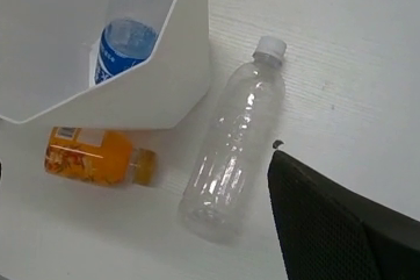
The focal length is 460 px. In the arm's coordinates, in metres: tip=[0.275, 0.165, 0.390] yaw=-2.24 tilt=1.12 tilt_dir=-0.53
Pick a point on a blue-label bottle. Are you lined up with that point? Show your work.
Blue-label bottle: pixel (124, 43)
Going straight down, the gripper lands at: (237, 191)
Error right in the picture ≈ -0.102 m
Error up in the picture ≈ 0.146 m
Picture right, in the arm's axes = (cos(yaw), sin(yaw)) = (cos(-2.24), sin(-2.24)) = (-0.620, -0.784)
Picture up, in the arm's axes = (-sin(yaw), cos(yaw)) = (0.784, -0.620)
Move = error right * picture right + error up * picture up = -0.102 * (-0.620, -0.784) + 0.146 * (0.784, -0.620) = (0.178, -0.011) m
New position = tip + move = (0.275, 0.165) + (0.178, -0.011) = (0.453, 0.154) m
Length of the move = sqrt(0.178^2 + (-0.011)^2) = 0.178 m
Lined up (within 0.02 m)? 0.178 >= 0.02, so no
